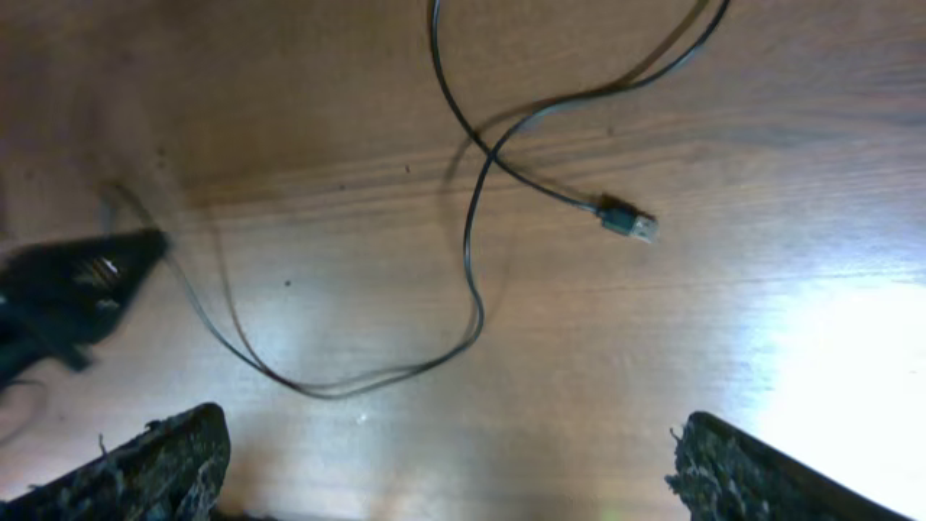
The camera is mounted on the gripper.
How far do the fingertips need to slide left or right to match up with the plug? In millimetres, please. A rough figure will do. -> 92 mm to the right
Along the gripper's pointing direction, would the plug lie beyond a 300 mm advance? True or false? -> false
